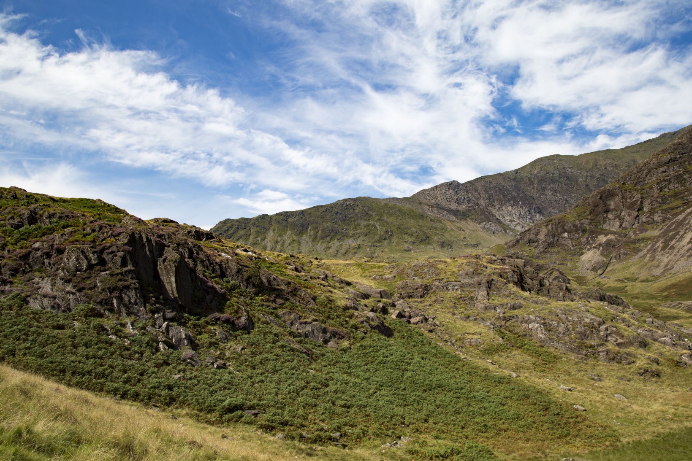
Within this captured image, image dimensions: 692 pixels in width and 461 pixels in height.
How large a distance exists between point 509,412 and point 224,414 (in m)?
26.8

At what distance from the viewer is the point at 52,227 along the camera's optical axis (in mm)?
35725

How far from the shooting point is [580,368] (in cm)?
4836

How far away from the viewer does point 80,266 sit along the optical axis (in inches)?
1262

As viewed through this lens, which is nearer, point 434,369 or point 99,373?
point 99,373

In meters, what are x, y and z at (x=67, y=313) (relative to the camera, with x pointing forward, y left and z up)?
(27.81, 22.38, -6.71)

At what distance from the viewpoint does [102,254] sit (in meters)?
33.6

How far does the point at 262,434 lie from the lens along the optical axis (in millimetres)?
22924

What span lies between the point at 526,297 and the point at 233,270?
57.1 m

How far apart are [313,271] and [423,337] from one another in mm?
30784

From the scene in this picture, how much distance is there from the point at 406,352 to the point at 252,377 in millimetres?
21862

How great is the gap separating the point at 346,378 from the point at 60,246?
101ft

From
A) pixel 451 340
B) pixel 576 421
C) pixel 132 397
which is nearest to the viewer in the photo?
pixel 132 397

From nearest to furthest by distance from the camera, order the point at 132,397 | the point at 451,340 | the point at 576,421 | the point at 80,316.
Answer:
the point at 132,397, the point at 80,316, the point at 576,421, the point at 451,340

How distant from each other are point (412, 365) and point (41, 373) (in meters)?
34.3

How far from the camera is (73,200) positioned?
50.2 m

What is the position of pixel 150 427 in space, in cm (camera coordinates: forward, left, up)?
(1421, 796, -805)

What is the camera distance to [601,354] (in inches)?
2011

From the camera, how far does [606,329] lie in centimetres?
5506

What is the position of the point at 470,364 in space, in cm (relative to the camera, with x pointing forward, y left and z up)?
(4537, -1664, -1794)

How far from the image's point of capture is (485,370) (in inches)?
1740

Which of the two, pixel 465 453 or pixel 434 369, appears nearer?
pixel 465 453

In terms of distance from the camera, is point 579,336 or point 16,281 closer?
point 16,281
